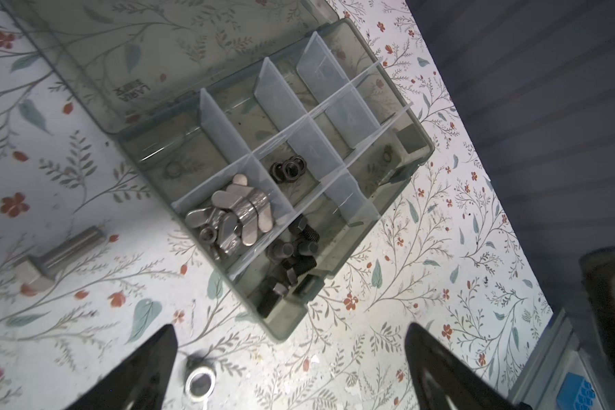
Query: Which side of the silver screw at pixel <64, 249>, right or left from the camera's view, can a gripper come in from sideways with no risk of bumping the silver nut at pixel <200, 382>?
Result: left
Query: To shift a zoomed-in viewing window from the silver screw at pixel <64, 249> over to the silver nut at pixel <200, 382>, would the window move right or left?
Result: right
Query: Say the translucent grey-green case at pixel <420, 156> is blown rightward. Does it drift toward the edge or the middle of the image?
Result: the edge
